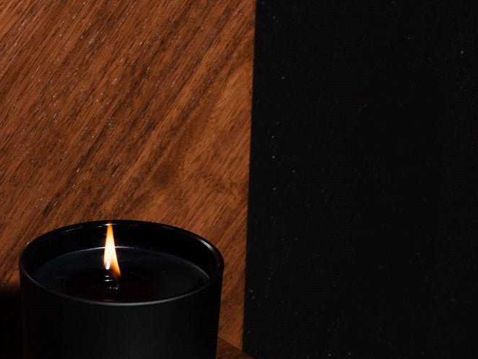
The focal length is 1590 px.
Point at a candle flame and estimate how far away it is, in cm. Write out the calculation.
Location: (111, 254)
Endpoints: (108, 224), (115, 278)
Size in the image = sqrt((115 - 108)^2 + (278 - 224)^2) = 54 px
Actual size: about 2.3 cm
Distance = focal length * actual size / size in the image = 1590 * 2.3 / 54 = 67.7 cm
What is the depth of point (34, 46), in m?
0.775
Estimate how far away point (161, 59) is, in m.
0.825
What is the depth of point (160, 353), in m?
0.642
